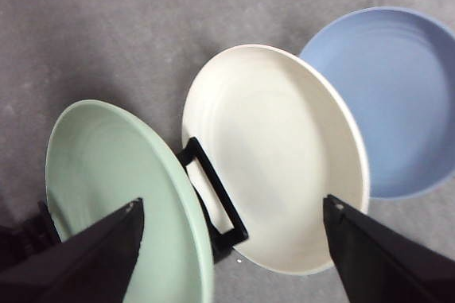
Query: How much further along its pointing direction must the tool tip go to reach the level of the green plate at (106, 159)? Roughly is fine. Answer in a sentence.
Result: Measured along the approach axis, the fingertips are short of the green plate at (106, 159) by 6 in.
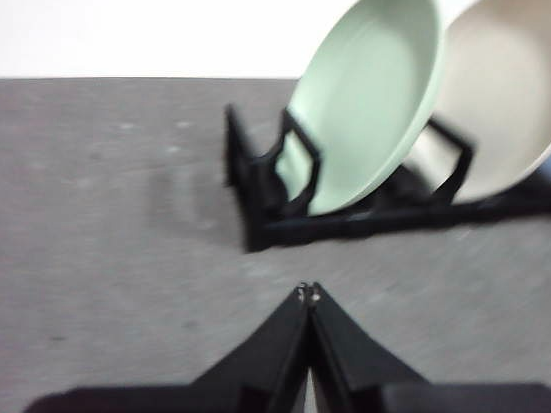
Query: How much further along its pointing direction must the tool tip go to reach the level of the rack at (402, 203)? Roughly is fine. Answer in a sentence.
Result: Measured along the approach axis, the fingertips are short of the rack at (402, 203) by 11 in.
